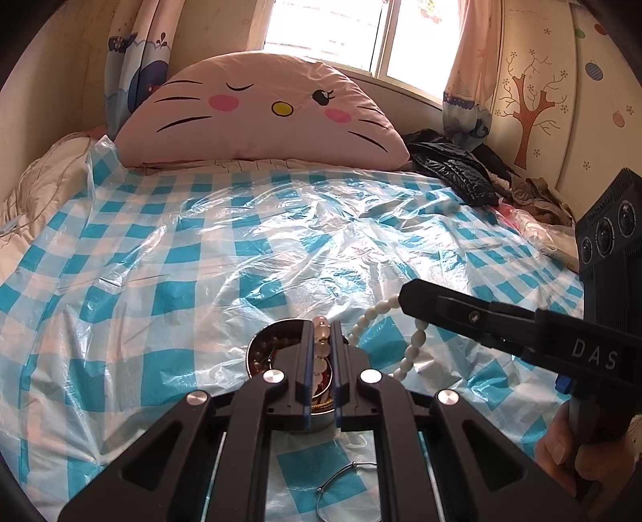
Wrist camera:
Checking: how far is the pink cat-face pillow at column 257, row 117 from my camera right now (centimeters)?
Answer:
The pink cat-face pillow at column 257, row 117 sits about 66 centimeters away.
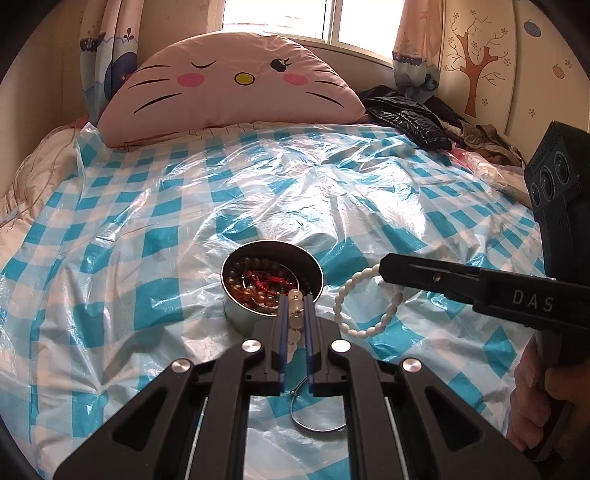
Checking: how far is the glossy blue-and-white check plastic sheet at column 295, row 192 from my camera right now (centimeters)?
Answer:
The glossy blue-and-white check plastic sheet at column 295, row 192 sits about 39 centimeters away.
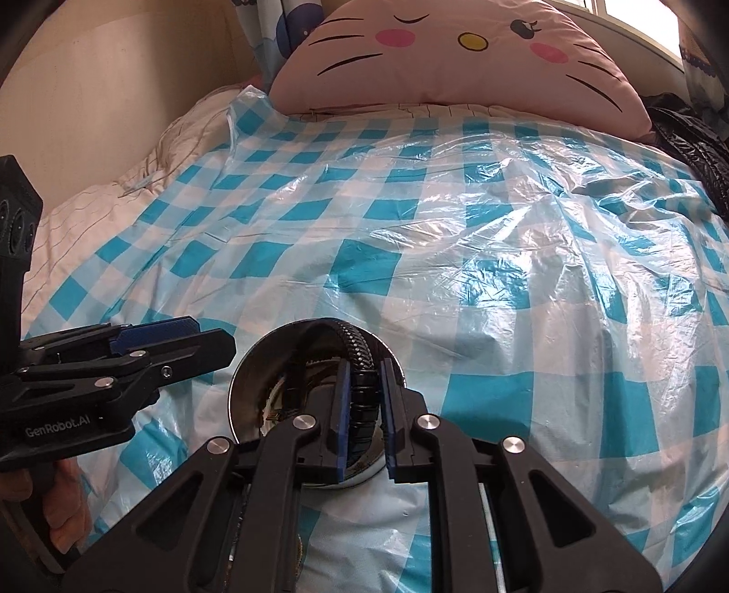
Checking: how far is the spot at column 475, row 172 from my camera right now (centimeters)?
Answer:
The spot at column 475, row 172 sits about 35 centimeters away.
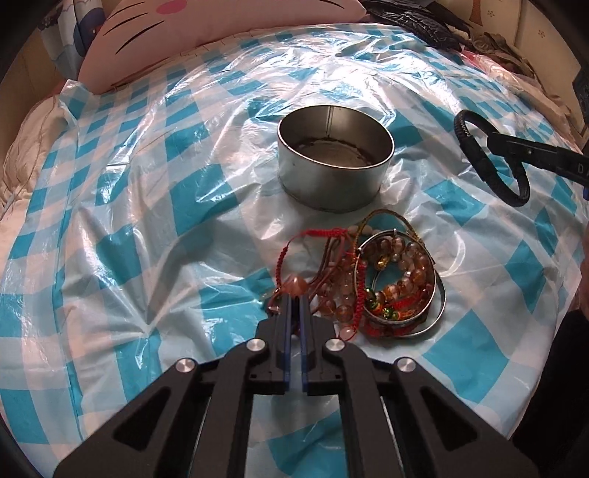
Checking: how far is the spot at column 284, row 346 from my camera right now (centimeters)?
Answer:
The spot at column 284, row 346 sits about 8 centimeters away.
